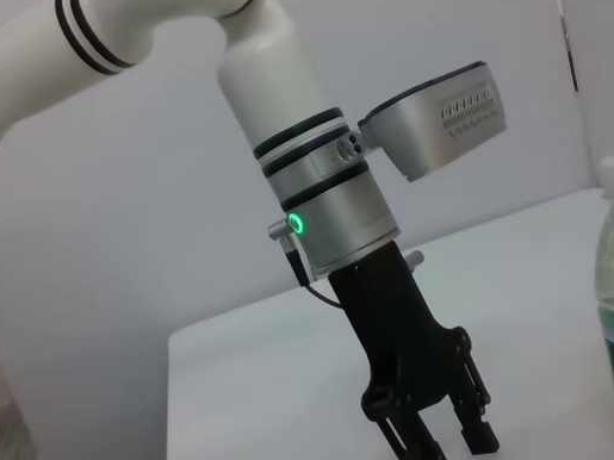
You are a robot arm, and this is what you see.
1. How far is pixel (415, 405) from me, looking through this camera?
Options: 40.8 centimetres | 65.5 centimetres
40.8 centimetres
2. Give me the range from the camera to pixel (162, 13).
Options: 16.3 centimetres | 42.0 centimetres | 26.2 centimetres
42.0 centimetres
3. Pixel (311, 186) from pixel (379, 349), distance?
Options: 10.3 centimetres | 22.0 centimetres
10.3 centimetres
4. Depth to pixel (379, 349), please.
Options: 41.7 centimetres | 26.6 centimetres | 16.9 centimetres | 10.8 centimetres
41.7 centimetres
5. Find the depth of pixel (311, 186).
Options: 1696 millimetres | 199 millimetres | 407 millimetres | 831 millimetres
407 millimetres
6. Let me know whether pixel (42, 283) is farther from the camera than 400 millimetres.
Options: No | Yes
Yes
